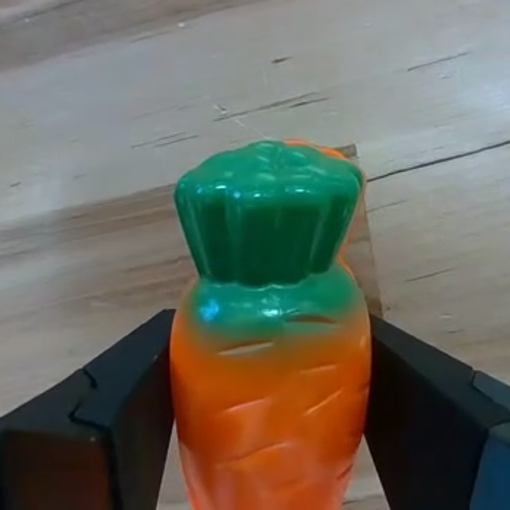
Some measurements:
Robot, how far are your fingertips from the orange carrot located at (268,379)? 3.1 centimeters
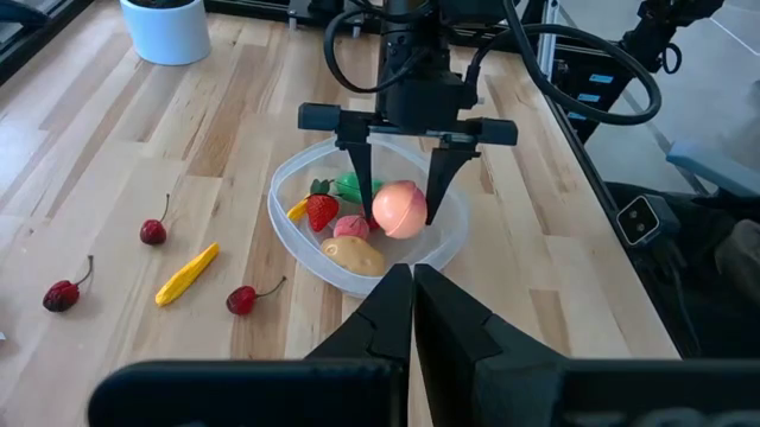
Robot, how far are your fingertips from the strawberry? 26.4 centimeters
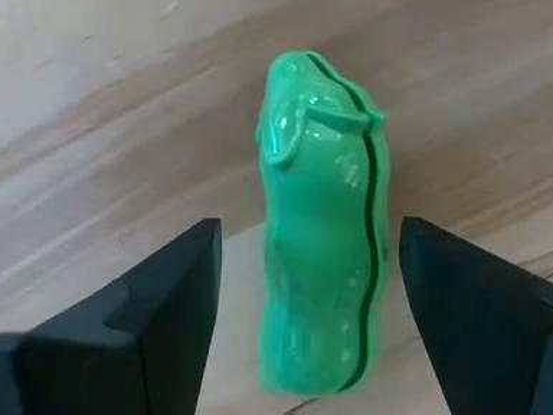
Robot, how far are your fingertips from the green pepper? 0.3 centimeters
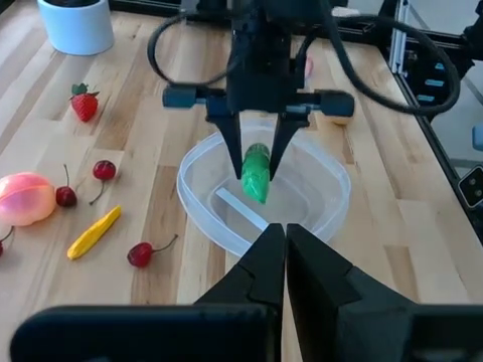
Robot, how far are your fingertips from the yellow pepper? 28.2 centimeters
